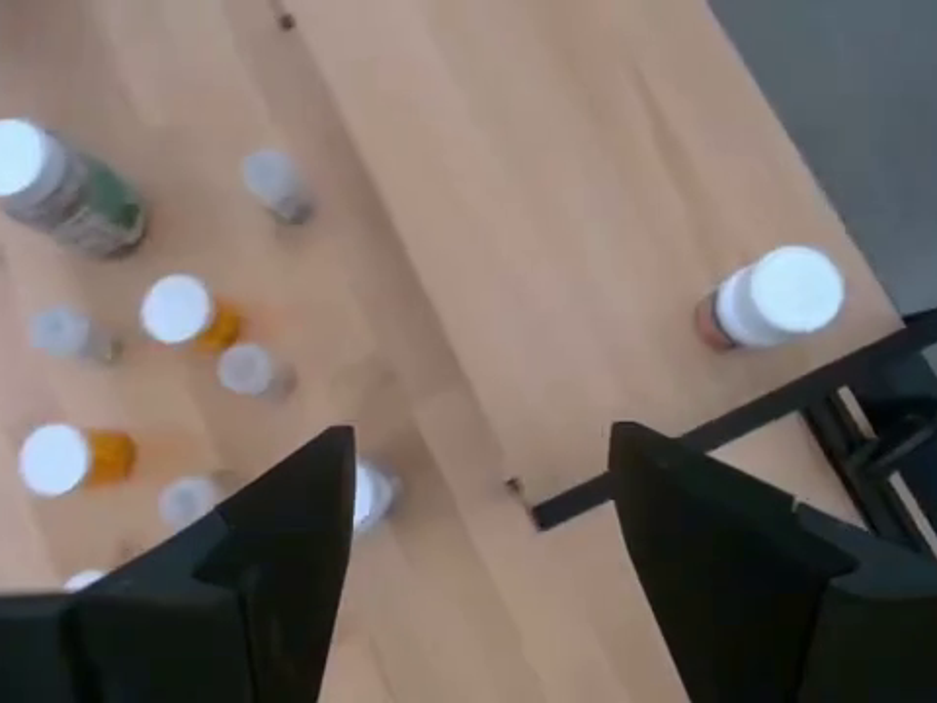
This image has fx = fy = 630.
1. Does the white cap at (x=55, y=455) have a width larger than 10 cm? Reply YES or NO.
NO
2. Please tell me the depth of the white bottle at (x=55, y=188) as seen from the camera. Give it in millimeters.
381
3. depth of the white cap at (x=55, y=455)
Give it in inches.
15.4
